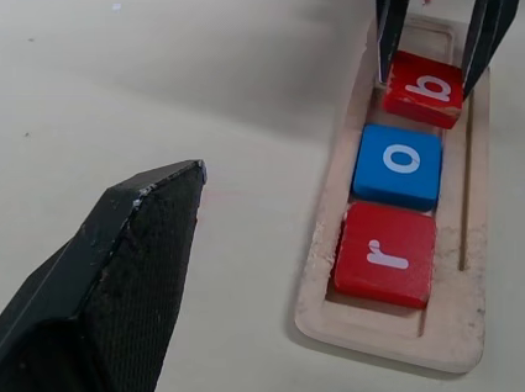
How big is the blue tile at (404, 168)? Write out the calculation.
Real size ~ 3.1 cm
Edges: (357, 159), (438, 175)
Apparent size = sqrt((438 - 357)**2 + (175 - 159)**2) = 83 px
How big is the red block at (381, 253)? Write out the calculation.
Real size ~ 3.0 cm
Edges: (339, 245), (432, 263)
Apparent size = sqrt((432 - 339)**2 + (263 - 245)**2) = 95 px
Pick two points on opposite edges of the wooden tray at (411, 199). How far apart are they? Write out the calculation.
Real size ~ 5.9 cm
Edges: (326, 179), (486, 218)
Apparent size = sqrt((486 - 326)**2 + (218 - 179)**2) = 165 px
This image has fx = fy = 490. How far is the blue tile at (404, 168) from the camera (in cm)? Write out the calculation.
Distance from the camera = focal length * real size / apparent size = 490 * 3.1 / 83 = 18.3 cm
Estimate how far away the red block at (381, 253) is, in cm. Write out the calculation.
Distance from the camera = focal length * real size / apparent size = 490 * 3.0 / 95 = 15.5 cm
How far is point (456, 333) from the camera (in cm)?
14.6
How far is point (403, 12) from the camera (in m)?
0.207
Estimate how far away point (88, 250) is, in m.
0.065
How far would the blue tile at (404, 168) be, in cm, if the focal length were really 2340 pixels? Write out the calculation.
Distance from the camera = focal length * real size / apparent size = 2340 * 3.1 / 83 = 87.4 cm
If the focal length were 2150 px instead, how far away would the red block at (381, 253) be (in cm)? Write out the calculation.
Distance from the camera = focal length * real size / apparent size = 2150 * 3.0 / 95 = 67.9 cm
